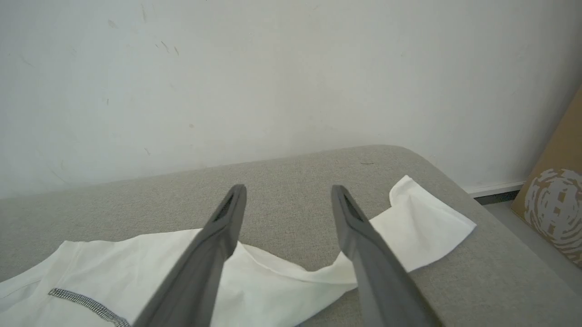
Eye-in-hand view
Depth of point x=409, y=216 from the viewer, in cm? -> 24.5
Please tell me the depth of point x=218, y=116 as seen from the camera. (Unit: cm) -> 48.6
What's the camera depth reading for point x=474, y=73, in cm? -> 47.3
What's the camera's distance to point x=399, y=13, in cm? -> 39.9
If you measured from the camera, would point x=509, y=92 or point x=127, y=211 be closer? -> point x=127, y=211
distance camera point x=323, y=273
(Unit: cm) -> 17.1
